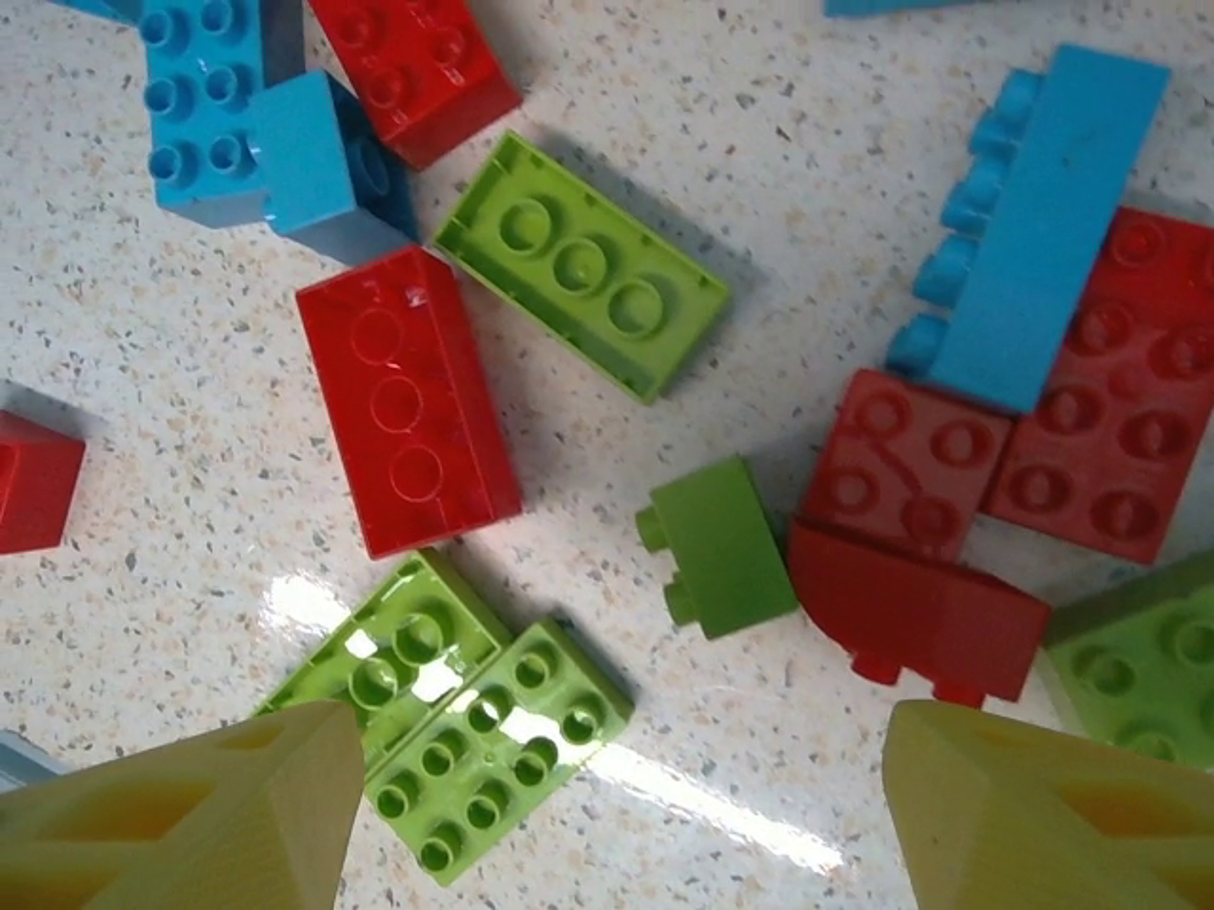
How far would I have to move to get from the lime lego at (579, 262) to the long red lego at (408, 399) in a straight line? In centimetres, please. 5.0 centimetres
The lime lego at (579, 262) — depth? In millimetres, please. 170 millimetres
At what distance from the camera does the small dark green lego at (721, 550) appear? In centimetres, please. 14.3 centimetres
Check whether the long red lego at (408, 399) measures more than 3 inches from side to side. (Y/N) N
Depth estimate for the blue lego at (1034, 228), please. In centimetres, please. 13.1 centimetres
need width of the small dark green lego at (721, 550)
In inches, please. 0.8 inches
